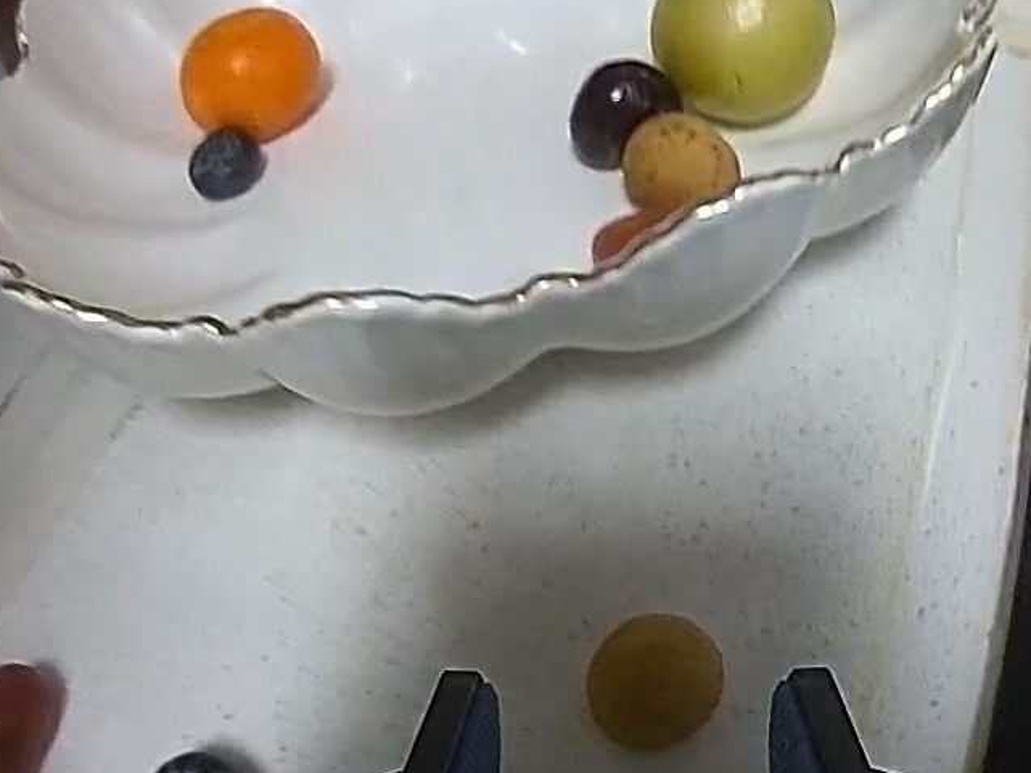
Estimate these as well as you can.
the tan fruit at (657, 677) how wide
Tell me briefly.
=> Maybe 2.4 cm.
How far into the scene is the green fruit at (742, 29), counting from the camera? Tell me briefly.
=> Depth: 22.7 cm.
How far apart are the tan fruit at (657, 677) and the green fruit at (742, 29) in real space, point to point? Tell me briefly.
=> approx 15.6 cm
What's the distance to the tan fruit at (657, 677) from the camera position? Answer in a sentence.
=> It's roughly 15.5 cm from the lens.
